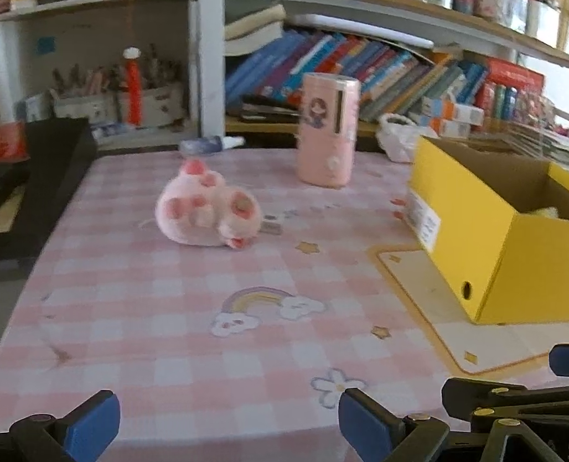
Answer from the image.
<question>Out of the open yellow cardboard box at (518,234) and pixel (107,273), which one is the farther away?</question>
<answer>pixel (107,273)</answer>
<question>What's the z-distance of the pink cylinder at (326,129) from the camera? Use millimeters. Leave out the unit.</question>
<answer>570</answer>
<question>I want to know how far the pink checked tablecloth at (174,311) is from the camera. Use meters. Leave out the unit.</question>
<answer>0.336</answer>
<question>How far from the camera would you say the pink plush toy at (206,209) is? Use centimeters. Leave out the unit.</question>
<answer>39.7</answer>
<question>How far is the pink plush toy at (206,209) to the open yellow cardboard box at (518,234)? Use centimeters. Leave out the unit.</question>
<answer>28.7</answer>
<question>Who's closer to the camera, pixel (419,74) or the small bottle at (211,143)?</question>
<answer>small bottle at (211,143)</answer>
